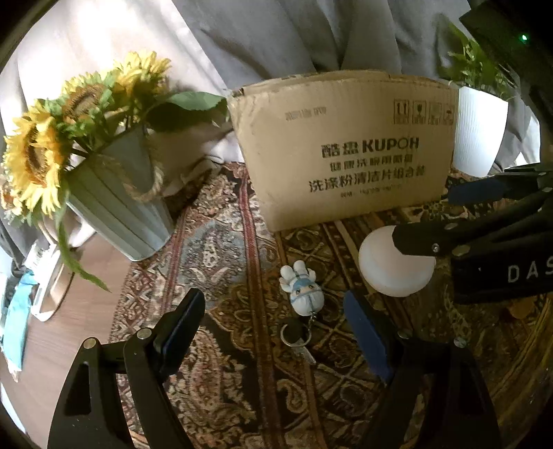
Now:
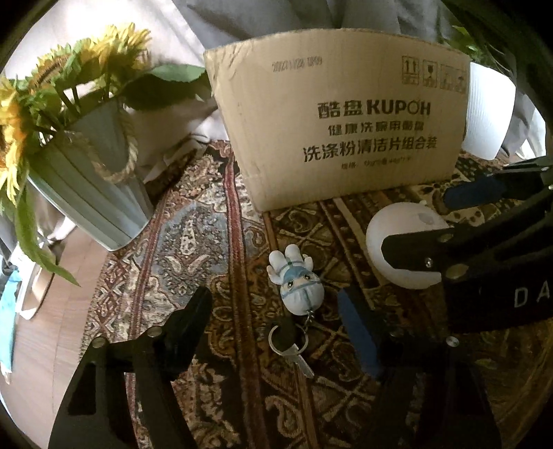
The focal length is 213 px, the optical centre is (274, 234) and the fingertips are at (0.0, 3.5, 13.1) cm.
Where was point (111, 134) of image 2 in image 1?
[139, 158]
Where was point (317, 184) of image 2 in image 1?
[321, 209]
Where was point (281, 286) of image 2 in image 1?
[291, 293]
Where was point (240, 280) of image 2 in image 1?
[256, 289]
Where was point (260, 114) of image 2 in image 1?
[274, 155]
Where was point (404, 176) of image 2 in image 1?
[395, 200]
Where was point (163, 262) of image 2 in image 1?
[188, 273]
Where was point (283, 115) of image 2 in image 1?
[293, 155]
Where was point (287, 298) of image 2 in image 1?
[295, 302]
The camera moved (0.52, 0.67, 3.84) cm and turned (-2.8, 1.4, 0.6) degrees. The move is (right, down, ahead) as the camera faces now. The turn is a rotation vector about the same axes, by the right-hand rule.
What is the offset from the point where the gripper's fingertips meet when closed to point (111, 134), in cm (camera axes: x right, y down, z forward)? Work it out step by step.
Match in image 1: (139, 158)
Lens distortion: too large to triangulate
Depth by eye ≈ 15.2 cm
Right of the camera ≈ -16.7 cm
Down from the camera ≈ -10.2 cm
Offset = (right, down, depth) - fingertips = (-16.7, -10.2, 15.2) - (0.0, 3.5, 13.1) = (-16.7, -13.7, 2.1) cm
Would closing now pinch that exact spot? no
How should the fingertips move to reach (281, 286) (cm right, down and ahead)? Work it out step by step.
Match in image 1: (291, 293)
Lens distortion: small
Without the rotation = (291, 293) rotated by (2.8, -1.4, -0.6) degrees = (286, 282)
Shift in x = 286 - 281 = 5 px, too small to triangulate
Depth by eye ≈ 12.6 cm
Right of the camera = (x - centre x) · depth / focal length = (281 - 274) · 12.6 / 213 = 0.4 cm
Down from the camera = (y - centre y) · depth / focal length = (286 - 234) · 12.6 / 213 = 3.1 cm
Offset = (right, down, depth) - fingertips = (0.4, 3.1, 12.6) - (0.0, 3.5, 13.1) = (0.4, -0.4, -0.5) cm
Would closing now pinch that exact spot? yes
